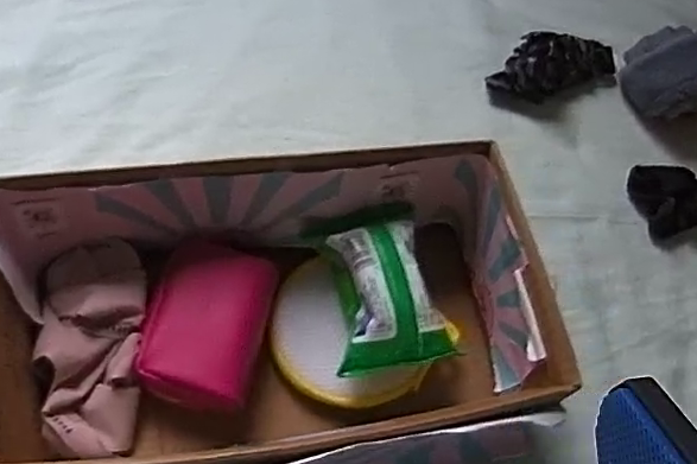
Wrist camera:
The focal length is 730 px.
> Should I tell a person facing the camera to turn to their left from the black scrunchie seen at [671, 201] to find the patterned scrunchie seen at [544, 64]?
no
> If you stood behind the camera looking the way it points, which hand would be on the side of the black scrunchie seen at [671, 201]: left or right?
right
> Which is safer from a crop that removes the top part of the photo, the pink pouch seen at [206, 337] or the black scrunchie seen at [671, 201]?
the pink pouch
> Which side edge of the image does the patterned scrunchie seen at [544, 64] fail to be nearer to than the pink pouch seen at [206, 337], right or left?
left
